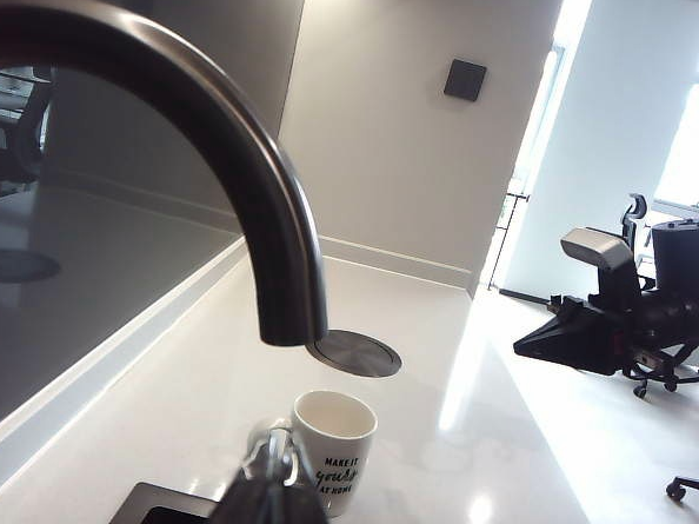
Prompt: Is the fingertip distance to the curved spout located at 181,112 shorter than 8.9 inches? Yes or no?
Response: Yes

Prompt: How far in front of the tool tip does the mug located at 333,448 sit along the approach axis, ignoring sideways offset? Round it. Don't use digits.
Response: Eleven inches

